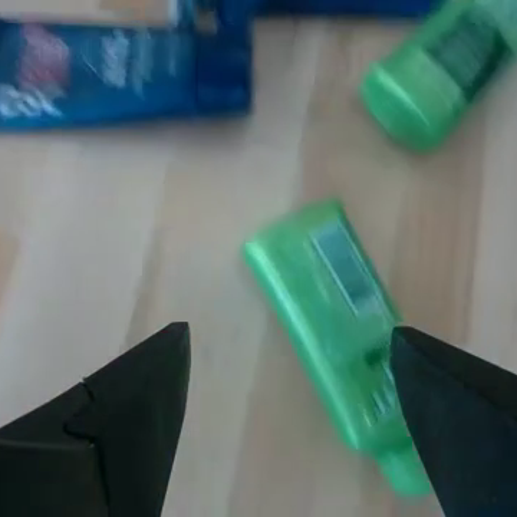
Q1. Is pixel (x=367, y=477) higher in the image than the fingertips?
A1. no

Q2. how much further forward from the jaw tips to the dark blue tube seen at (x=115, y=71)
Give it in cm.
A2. 7cm

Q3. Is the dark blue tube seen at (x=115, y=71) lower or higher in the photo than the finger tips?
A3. higher

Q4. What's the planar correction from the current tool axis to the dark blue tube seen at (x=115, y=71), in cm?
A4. left by 6cm, up by 6cm

